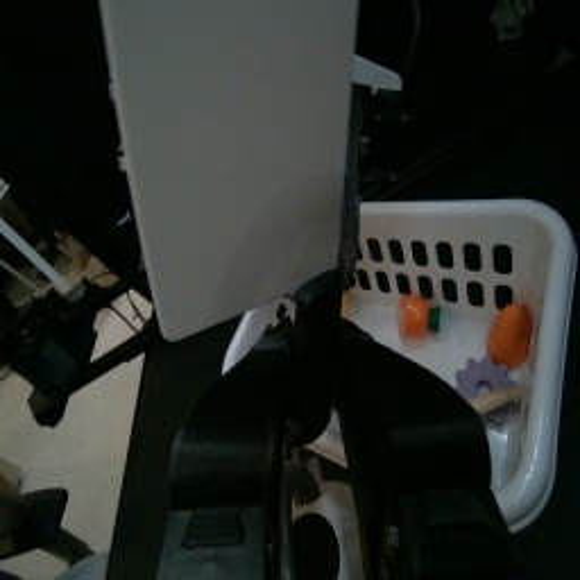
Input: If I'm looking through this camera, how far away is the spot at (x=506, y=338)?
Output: 31.6 centimetres
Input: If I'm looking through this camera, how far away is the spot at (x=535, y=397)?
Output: 21.6 centimetres
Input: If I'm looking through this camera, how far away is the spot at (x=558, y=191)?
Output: 40.0 centimetres
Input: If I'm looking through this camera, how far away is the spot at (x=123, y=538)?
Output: 44.7 centimetres
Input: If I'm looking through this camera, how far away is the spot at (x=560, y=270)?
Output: 24.5 centimetres
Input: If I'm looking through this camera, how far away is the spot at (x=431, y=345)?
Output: 38.0 centimetres
